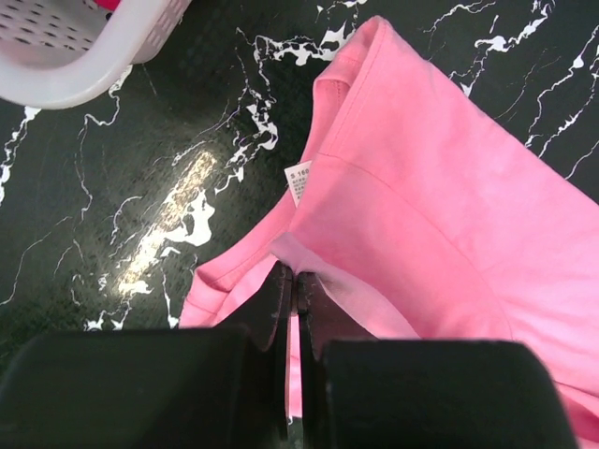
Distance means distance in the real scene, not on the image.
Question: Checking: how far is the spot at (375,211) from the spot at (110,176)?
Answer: 17.8 cm

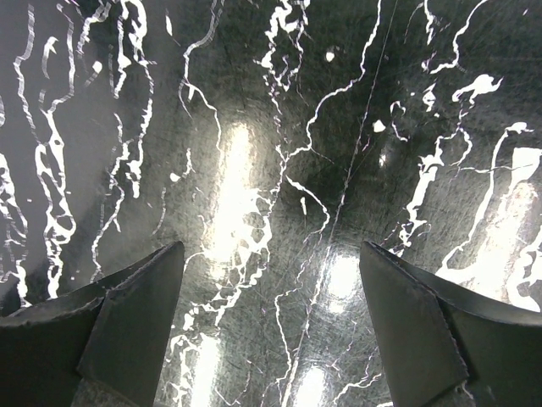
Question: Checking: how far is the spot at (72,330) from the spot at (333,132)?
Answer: 16.6 cm

